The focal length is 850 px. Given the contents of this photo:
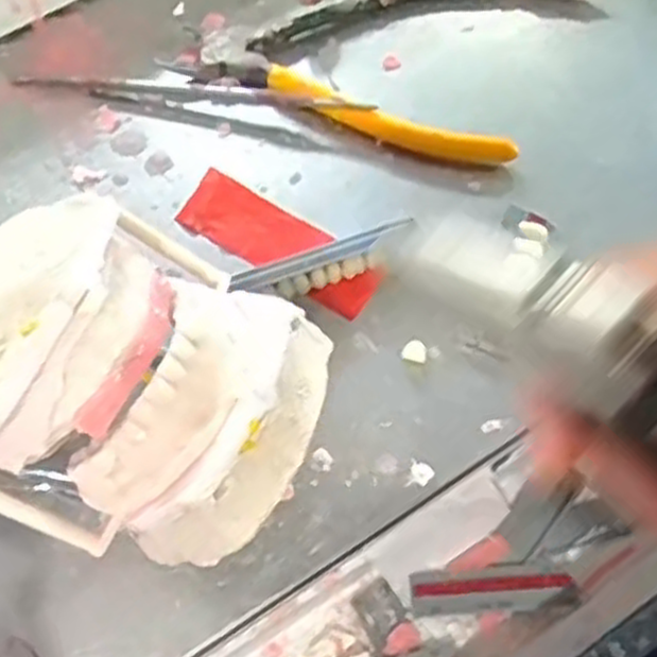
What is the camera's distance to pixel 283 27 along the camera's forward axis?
370 mm

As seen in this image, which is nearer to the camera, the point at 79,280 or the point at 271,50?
the point at 79,280

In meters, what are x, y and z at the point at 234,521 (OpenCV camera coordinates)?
(-0.023, 0.047, 0.204)

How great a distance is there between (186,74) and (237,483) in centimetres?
21.5

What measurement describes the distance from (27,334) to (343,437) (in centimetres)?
13.7

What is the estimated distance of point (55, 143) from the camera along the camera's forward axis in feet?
1.149

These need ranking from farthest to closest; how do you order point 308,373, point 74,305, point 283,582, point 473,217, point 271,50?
point 271,50 > point 473,217 > point 283,582 > point 308,373 > point 74,305

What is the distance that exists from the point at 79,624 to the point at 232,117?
207mm

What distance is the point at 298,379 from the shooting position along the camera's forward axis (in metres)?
0.214

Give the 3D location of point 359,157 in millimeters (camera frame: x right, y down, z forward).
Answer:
(13, -69, 347)

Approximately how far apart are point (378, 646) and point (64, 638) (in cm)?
20.2

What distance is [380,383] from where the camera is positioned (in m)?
0.303

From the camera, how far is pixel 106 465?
0.688 feet

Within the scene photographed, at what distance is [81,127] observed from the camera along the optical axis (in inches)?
13.91

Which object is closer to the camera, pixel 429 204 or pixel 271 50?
pixel 429 204

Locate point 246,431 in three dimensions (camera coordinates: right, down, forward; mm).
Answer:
(-20, 25, 202)

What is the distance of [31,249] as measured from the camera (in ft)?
0.630

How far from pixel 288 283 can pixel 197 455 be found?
118mm

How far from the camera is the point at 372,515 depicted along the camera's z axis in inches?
11.05

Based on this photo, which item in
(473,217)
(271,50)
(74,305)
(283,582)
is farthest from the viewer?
(271,50)

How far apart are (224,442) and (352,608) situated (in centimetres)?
25.5

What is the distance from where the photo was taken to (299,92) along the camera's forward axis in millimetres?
351

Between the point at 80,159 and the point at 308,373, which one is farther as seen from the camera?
the point at 80,159
